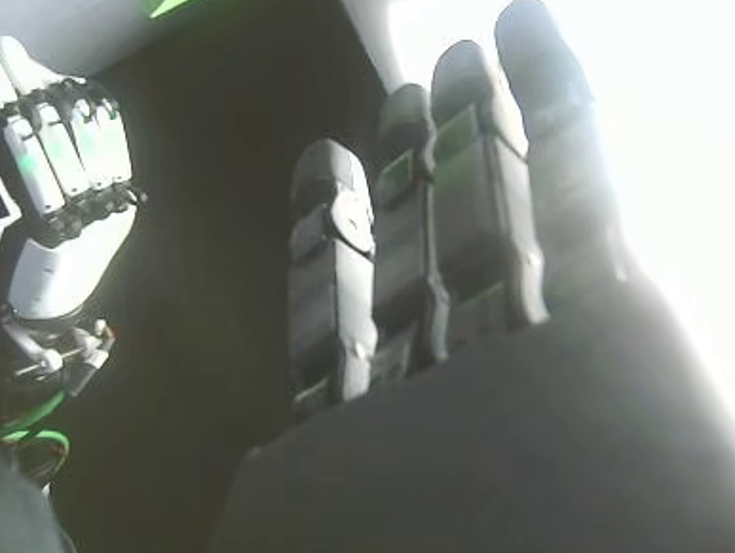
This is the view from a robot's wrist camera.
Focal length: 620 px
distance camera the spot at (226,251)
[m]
The camera is separated from the spot at (226,251) by 0.924 m.
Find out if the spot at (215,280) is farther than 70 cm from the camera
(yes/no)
Yes.
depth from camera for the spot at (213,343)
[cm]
The distance from the camera to the spot at (213,343) is 91.7 cm.
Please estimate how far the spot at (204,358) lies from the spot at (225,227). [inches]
Going straight from the spot at (204,358) to the spot at (225,227) covers 7.6 in.
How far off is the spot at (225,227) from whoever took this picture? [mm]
The camera sees the spot at (225,227) at a depth of 925 mm.
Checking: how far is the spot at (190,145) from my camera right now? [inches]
The camera sees the spot at (190,145) at a depth of 36.5 in.
